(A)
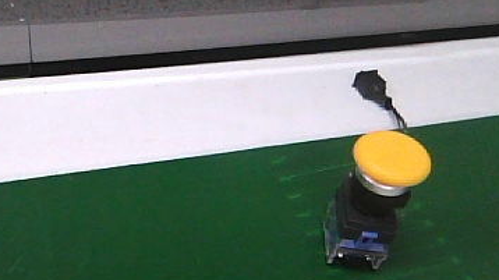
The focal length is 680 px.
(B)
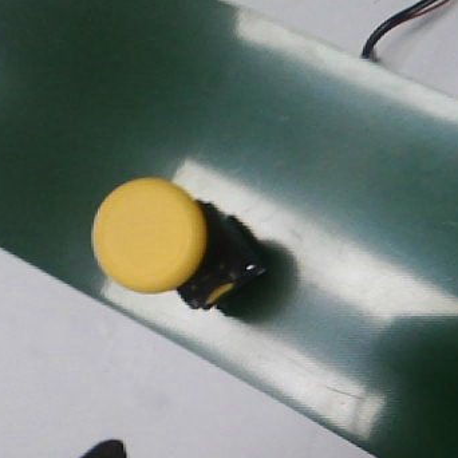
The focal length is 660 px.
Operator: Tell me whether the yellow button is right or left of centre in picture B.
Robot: Left.
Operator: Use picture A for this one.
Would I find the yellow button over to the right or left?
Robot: Right.
